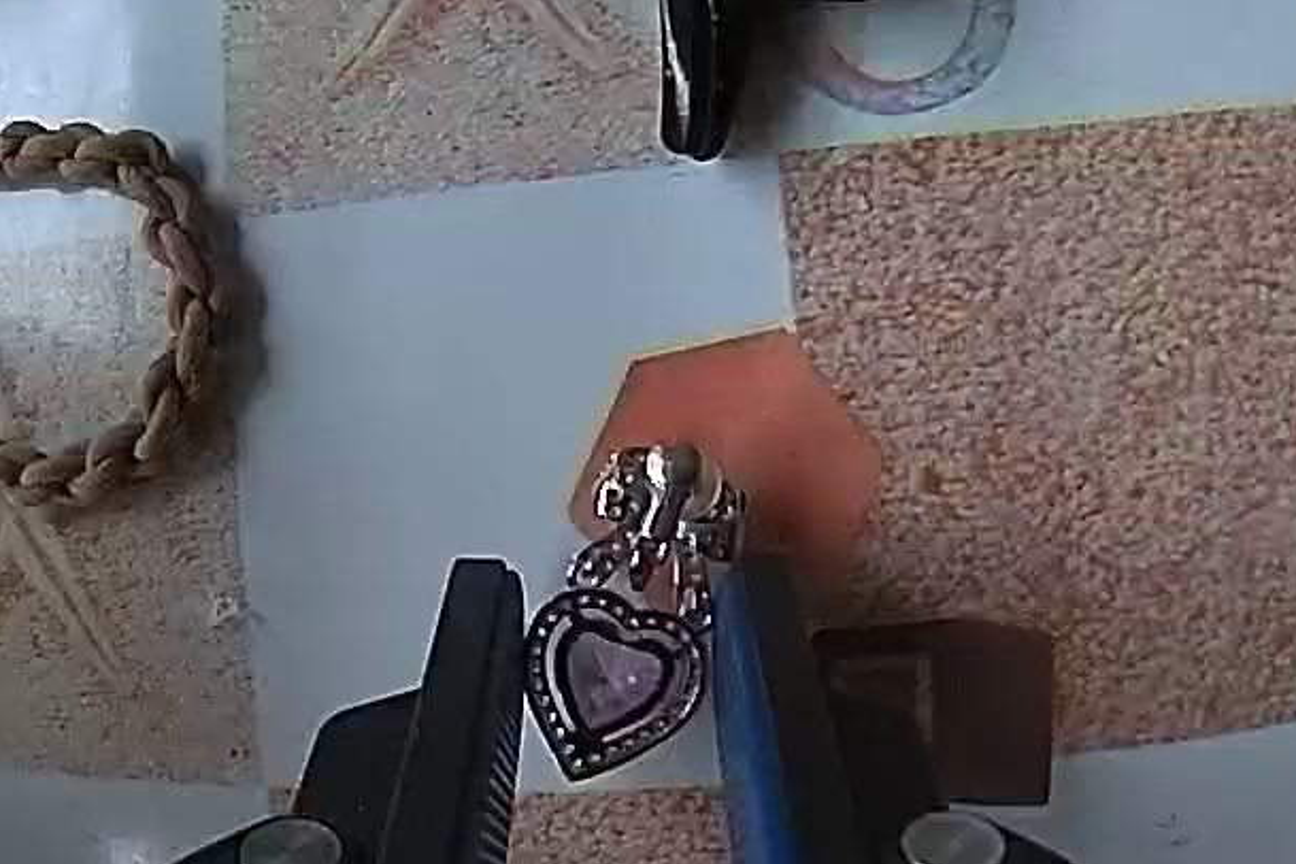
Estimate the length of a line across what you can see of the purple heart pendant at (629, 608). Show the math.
Physical size ~ 3.4 cm
Endpoints: (590, 778), (669, 443)
Size in the image = sqrt((669 - 590)**2 + (778 - 443)**2) = 344 px
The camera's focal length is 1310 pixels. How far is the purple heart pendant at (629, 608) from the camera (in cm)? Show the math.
Distance = focal length * physical size / size in the image = 1310 * 3.4 / 344 = 12.9 cm
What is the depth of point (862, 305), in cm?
13.4
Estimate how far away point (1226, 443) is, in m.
0.12
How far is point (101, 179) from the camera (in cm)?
15.1
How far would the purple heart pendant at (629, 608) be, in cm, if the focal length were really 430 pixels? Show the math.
Distance = focal length * physical size / size in the image = 430 * 3.4 / 344 = 4.2 cm
